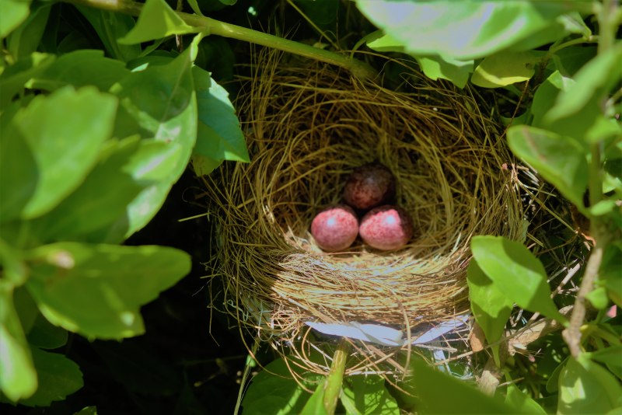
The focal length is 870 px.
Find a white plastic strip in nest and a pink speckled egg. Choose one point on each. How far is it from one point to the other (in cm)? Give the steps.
White plastic strip in nest: pixel (386, 332), depth ≈ 30.7 cm
Pink speckled egg: pixel (386, 228), depth ≈ 37.0 cm
Difference in the image plane ≈ 3.6 cm
Depth difference = 37.0 - 30.7 = 6.3 cm
Total distance = √(difference in the image plane² + depth difference²) = √(3.6² + 6.3²) = 7.3 cm
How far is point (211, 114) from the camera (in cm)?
27.4
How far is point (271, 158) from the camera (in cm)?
36.0
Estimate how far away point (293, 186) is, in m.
0.379
